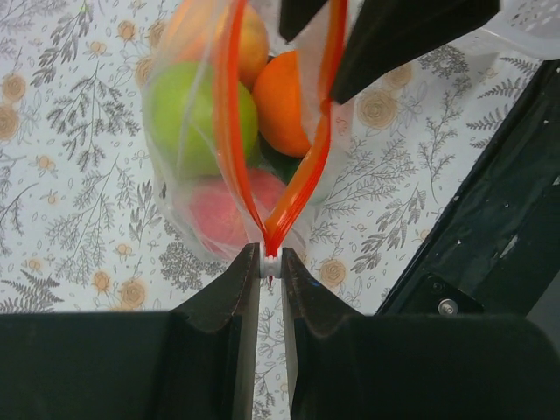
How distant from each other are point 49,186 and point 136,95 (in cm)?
14.2

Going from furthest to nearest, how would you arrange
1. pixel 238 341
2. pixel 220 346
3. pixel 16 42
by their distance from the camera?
pixel 16 42 > pixel 238 341 > pixel 220 346

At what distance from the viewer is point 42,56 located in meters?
0.372

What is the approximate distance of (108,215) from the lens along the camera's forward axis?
1.236 feet

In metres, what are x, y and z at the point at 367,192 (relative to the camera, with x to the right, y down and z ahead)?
(0.097, -0.022, 0.354)

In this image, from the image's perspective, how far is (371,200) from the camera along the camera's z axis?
355mm

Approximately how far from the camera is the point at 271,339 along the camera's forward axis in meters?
0.371

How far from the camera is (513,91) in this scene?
338 mm

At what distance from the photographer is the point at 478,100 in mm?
341

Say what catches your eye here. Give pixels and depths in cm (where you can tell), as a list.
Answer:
- floral table (70, 220): 38.0 cm
- fake food (197, 118)
- clear zip-top bag (188, 201)

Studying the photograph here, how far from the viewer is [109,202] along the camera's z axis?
376mm

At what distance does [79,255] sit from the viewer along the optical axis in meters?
0.382

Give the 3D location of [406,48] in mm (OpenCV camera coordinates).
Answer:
(63, -78, 161)

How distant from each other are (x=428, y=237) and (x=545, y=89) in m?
0.185

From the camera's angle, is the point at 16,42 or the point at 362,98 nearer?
the point at 362,98

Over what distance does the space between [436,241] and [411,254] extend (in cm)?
2.9

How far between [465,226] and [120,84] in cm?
39.5
